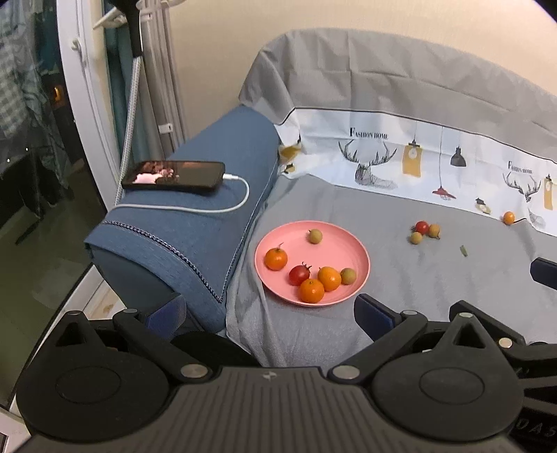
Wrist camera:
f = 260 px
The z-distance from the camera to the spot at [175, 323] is 12.1 cm.
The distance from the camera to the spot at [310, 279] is 39.2 cm.
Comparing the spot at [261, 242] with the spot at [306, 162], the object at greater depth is the spot at [306, 162].
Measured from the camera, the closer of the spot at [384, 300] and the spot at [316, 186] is the spot at [384, 300].
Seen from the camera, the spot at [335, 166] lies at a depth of 73.0 cm.
